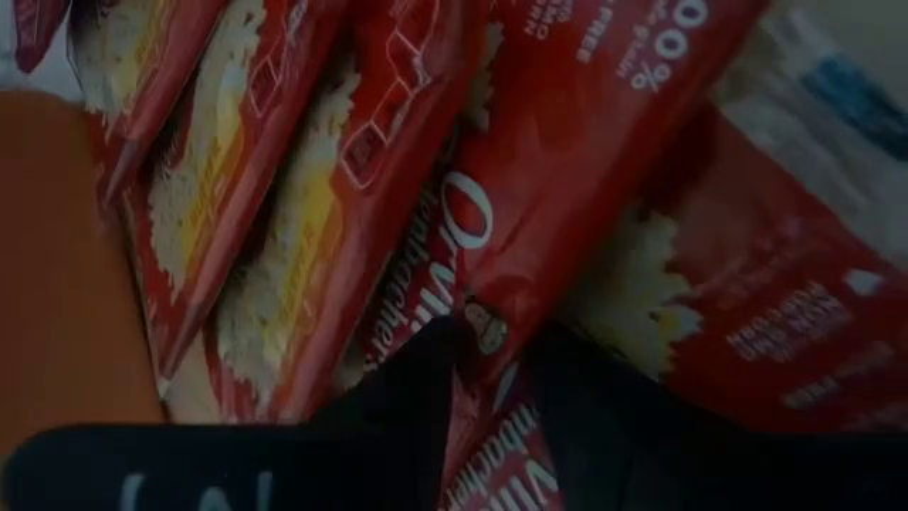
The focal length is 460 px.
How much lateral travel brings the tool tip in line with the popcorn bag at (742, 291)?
Should be 3.5 centimeters to the right.
